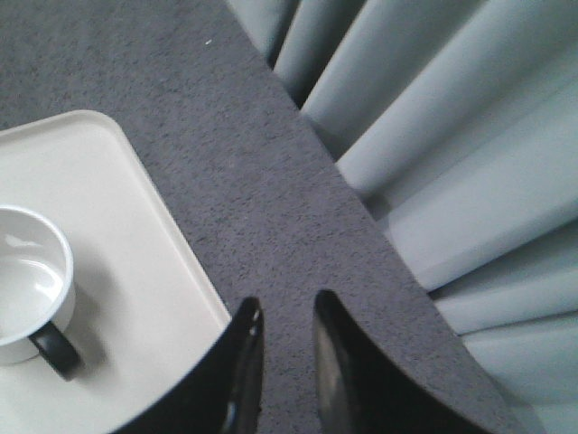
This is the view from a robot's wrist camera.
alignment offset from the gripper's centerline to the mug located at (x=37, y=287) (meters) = 0.202 left; 0.113 down
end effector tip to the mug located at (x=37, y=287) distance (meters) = 0.313
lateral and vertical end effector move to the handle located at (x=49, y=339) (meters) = 0.153 left; 0.106 down
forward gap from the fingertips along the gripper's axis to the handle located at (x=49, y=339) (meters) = 0.136
